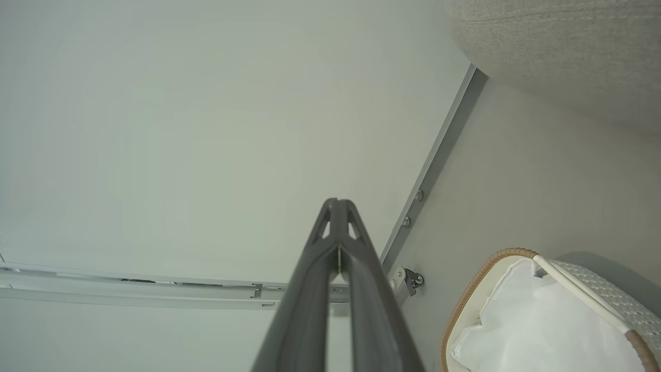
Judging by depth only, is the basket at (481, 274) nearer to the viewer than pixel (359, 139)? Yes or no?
yes
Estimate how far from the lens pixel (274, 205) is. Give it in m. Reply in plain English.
The range from the camera to pixel (274, 205) is 0.720 m.
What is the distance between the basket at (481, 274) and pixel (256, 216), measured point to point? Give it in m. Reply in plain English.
The estimated distance from pixel (256, 216) to the basket at (481, 274) is 0.560 m.
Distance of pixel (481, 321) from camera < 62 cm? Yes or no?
yes
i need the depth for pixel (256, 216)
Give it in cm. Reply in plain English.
Measured from the camera, pixel (256, 216) is 73.0 cm away.
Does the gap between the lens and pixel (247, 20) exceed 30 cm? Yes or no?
yes
